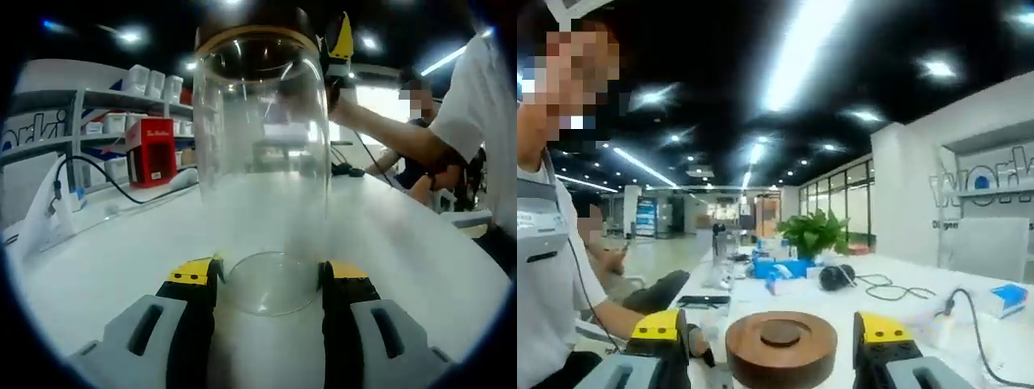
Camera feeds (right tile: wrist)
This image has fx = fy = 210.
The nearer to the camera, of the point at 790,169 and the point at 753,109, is the point at 753,109.
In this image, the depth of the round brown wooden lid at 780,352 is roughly 10 cm.
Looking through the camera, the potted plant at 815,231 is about 94 cm away.
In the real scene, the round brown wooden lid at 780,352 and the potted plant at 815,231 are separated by 87 cm, point to point.
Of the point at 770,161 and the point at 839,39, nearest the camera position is the point at 839,39.
